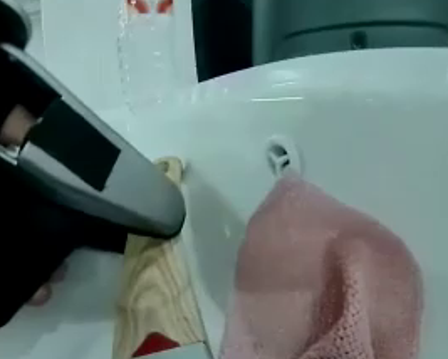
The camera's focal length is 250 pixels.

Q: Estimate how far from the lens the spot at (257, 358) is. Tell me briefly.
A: 3.5 inches from the camera.
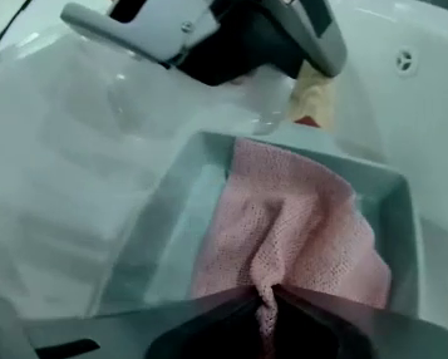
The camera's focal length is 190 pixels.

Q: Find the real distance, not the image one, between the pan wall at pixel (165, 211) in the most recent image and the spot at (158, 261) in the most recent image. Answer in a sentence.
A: The distance is about 1.4 inches.
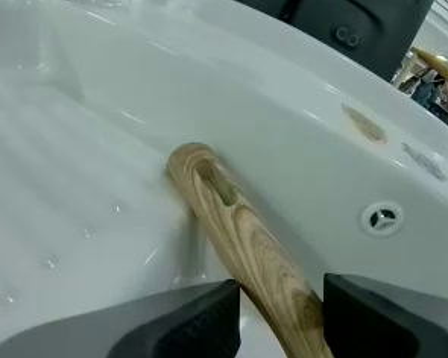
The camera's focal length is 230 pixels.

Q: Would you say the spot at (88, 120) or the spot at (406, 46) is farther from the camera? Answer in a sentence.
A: The spot at (406, 46), it's more distant.
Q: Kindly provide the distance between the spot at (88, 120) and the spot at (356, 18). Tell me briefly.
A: approx 17.2 inches
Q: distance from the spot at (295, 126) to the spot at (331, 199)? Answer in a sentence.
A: My estimate is 1.9 inches.
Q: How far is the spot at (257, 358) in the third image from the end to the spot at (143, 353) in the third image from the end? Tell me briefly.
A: About 1.8 inches, straight-line.
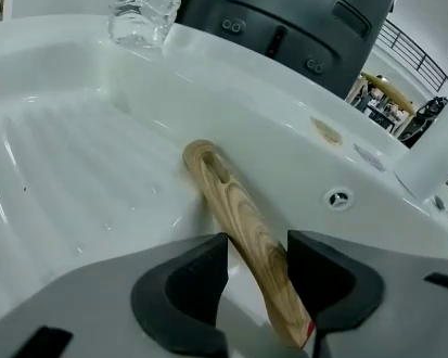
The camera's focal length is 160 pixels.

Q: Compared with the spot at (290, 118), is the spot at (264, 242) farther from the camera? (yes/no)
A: no
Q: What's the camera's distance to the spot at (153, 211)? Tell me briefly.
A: Maybe 3.8 inches.
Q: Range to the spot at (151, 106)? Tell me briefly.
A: Depth: 5.3 inches.
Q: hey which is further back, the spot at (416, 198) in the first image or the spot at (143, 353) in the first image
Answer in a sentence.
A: The spot at (143, 353) in the first image is the farther one.
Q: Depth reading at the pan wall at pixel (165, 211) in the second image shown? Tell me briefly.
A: 5.0 inches or so.
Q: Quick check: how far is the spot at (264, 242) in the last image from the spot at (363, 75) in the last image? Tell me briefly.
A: Around 36.2 inches, point to point.
